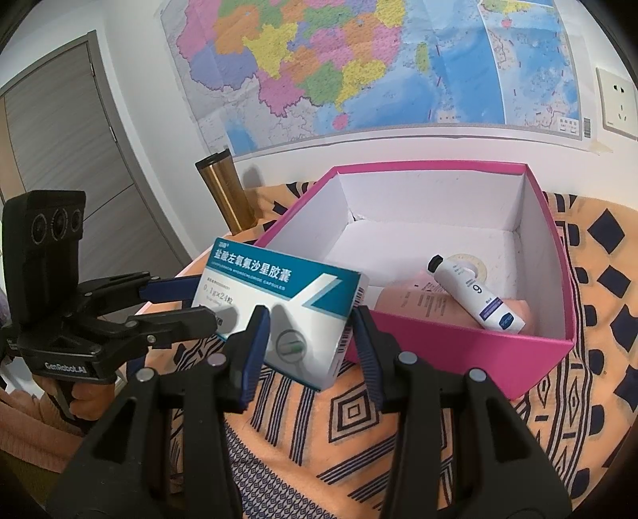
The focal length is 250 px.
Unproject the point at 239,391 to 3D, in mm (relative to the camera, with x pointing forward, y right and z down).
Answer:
(66, -22, 44)

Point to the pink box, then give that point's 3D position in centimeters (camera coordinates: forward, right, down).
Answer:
[458, 343], at (11.9, 8.9, 5.5)

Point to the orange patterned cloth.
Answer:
[447, 459]

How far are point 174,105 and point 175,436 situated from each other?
0.911 metres

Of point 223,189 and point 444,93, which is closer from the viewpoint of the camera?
point 444,93

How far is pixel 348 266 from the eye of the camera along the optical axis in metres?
0.340

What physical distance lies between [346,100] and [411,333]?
37.0 cm

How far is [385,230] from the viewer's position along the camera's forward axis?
373 mm

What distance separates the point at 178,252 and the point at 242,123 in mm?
1131

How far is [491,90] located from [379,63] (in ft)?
0.555

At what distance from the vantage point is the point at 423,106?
0.284m

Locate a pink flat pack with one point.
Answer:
(414,300)

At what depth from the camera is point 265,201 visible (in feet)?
1.943

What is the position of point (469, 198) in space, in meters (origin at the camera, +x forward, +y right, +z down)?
(0.277, 0.217, -0.070)

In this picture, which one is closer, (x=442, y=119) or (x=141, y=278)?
(x=141, y=278)

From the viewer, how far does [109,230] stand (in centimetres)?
102.9

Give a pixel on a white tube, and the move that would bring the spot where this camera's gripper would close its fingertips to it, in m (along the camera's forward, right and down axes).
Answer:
(474, 295), offset (0.028, 0.127, -0.001)

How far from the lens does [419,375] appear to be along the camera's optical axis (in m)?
0.065

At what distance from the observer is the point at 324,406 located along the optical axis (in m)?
0.197

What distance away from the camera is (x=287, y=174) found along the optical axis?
1.820 ft

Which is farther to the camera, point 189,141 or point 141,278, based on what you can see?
point 189,141
